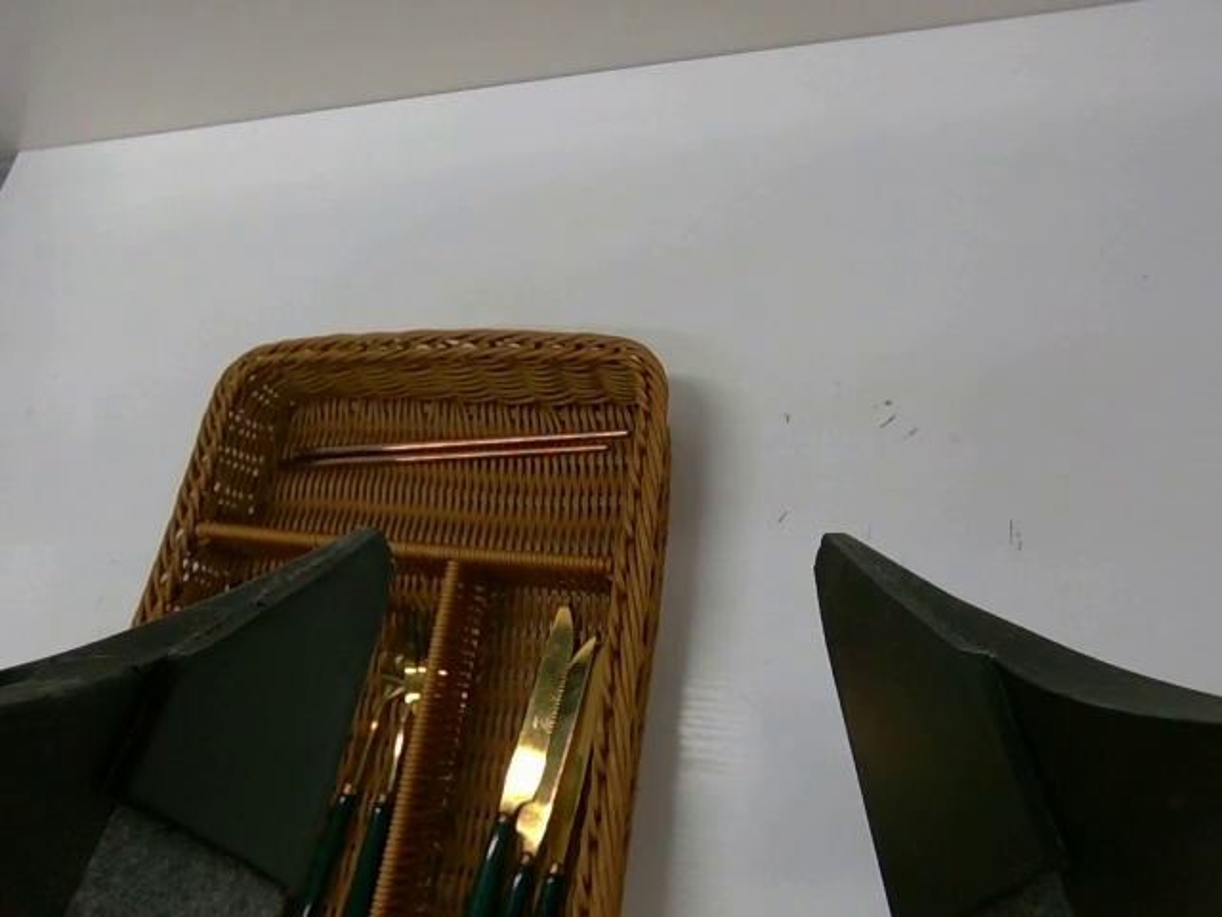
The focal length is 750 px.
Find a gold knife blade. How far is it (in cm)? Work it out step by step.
Position in the image: (527, 763)
Endpoints: (511, 817), (571, 618)
Size in pixels = √((571 − 511)² + (817 − 618)²) = 208 px
Real size ≈ 10.3 cm
Depth = focal length × real size ÷ size in pixels = 750 × 10.3 ÷ 208 = 37.1 cm
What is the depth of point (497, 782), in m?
0.389
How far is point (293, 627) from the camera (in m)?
0.108
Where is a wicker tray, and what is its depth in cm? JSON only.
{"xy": [548, 524], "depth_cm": 43.6}
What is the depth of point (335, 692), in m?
0.123
